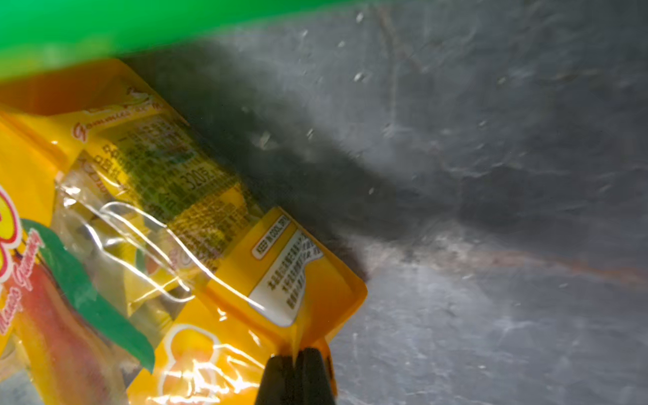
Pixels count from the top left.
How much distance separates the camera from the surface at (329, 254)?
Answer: 130mm
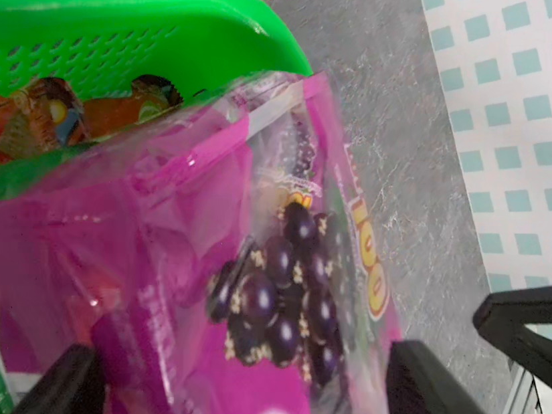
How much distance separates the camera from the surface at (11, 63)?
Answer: 134mm
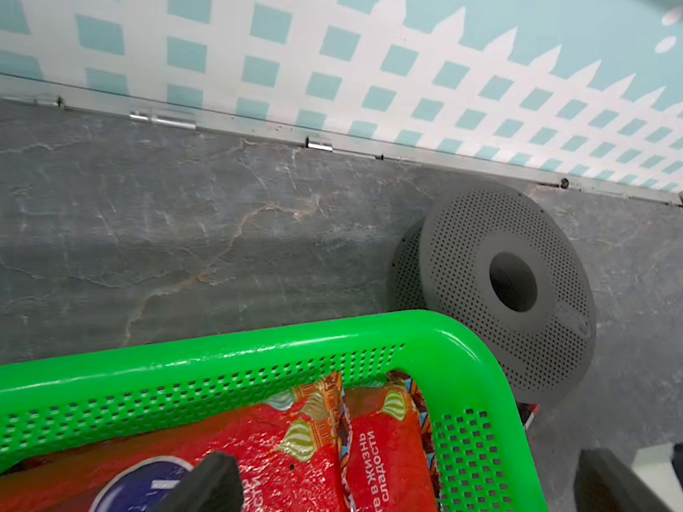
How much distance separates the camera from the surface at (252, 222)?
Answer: 382mm
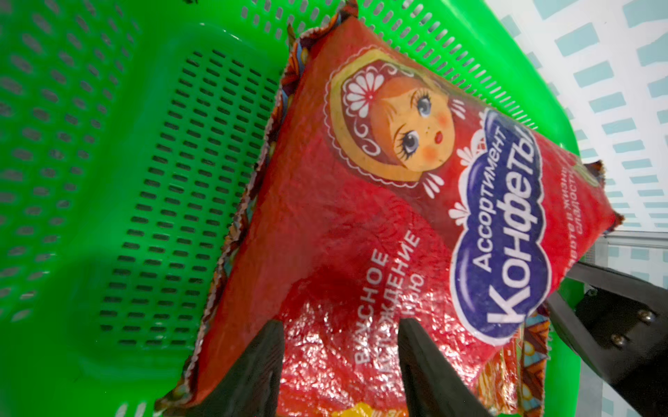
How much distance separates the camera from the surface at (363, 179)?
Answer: 107mm
